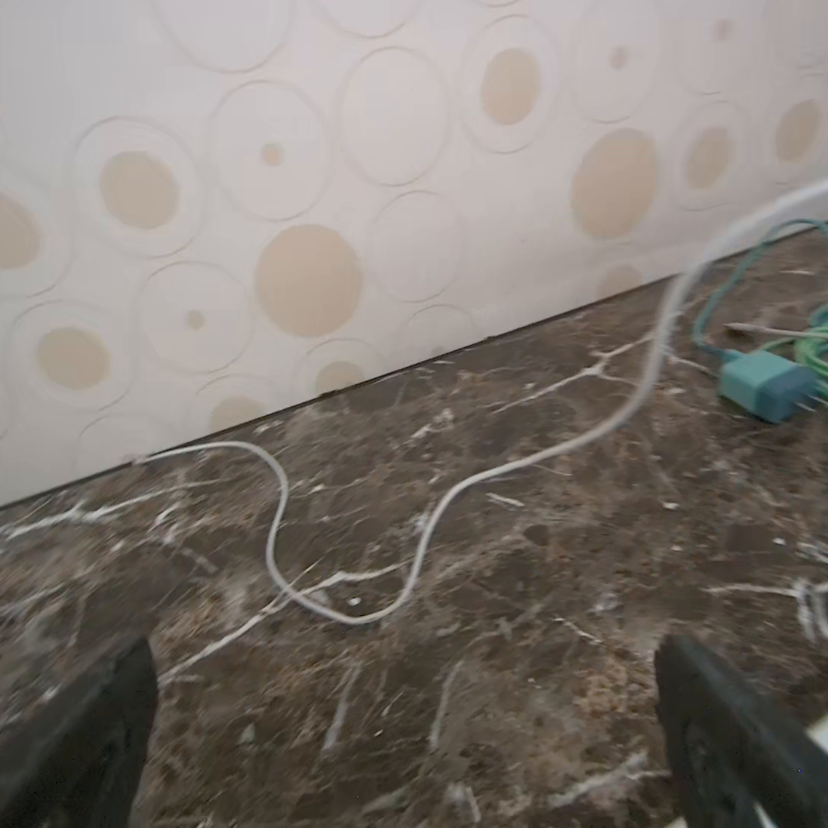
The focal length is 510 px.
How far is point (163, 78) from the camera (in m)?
0.390
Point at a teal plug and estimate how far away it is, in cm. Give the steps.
Position in the image: (767, 383)
Opposite edges: (752, 414), (780, 355)
Apparent span = √((780 - 752)² + (414 - 355)²) = 65 px
Real span ≈ 4.7 cm
Distance = focal length · real span / apparent span = 510 · 4.7 / 65 = 36.9 cm
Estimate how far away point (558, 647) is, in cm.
26.7
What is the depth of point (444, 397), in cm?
46.2
